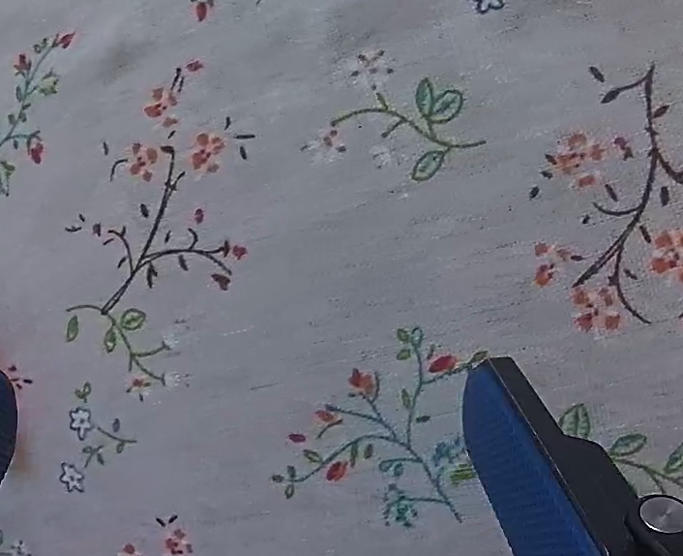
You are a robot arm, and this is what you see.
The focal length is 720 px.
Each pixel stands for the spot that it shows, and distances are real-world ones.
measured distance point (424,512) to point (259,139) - 0.095 metres
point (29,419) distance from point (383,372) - 0.109 metres
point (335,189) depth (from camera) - 0.163 metres
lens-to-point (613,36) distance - 0.139 metres
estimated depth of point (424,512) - 0.158 metres
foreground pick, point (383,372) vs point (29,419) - point (383,372)
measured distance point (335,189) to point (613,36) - 0.071 metres
